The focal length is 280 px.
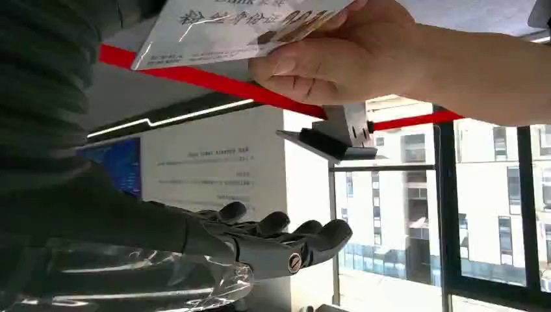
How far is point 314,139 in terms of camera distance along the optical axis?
1039mm

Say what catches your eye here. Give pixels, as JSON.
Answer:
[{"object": "card", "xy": [227, 26]}]

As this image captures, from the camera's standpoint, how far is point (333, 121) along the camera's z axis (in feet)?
3.386
